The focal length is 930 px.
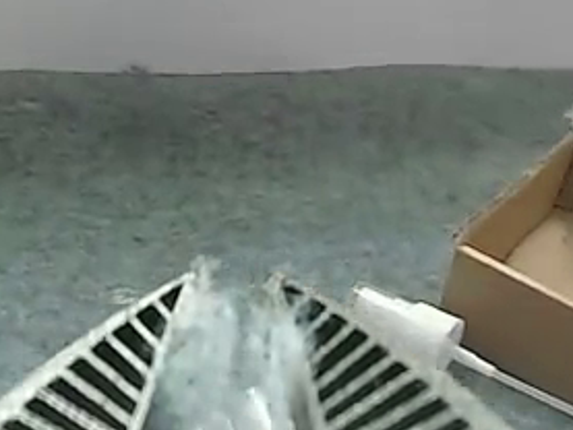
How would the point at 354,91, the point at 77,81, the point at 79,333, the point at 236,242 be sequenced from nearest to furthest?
the point at 79,333 → the point at 236,242 → the point at 77,81 → the point at 354,91

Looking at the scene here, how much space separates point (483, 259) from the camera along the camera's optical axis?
0.34 m

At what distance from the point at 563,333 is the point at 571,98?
0.32m

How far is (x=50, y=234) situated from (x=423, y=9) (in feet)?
0.99

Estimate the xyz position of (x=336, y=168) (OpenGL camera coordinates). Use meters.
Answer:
(0.025, 0.023, -0.467)

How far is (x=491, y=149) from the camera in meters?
0.52

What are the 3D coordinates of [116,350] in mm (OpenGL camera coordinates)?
(-21, -17, -117)

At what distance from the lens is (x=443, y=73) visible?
60.1cm

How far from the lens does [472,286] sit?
0.35 meters

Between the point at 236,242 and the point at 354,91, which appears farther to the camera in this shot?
the point at 354,91

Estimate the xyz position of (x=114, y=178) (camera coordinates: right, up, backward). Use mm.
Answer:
(-77, 16, -413)

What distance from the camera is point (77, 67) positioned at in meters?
0.49

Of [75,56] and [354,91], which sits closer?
[75,56]

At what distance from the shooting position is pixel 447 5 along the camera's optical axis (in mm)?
580

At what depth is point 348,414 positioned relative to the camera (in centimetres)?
10.5

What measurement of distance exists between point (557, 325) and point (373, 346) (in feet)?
0.78

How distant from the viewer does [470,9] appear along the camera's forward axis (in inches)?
23.24

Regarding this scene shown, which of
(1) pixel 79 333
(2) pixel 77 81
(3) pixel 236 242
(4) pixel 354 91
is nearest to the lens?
(1) pixel 79 333

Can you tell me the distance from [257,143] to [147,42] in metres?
0.09

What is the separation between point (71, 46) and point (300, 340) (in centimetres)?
39.8

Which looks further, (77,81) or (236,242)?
(77,81)

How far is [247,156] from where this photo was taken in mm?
457

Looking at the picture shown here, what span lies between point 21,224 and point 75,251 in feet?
0.09
